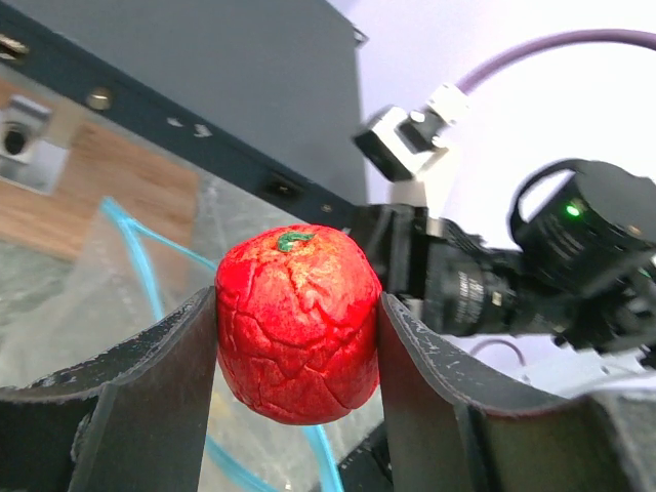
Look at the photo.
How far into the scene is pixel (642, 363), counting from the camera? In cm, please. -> That's 47.0 centimetres.
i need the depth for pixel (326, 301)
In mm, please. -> Pixel (326, 301) sits about 126 millimetres away.
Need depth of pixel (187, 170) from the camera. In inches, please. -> I'd say 26.2 inches.
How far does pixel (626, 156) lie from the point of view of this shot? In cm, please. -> That's 70.1 centimetres.
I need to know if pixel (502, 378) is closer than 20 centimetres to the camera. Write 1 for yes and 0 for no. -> 1
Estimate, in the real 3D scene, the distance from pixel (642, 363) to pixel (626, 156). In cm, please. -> Around 37.9 centimetres.
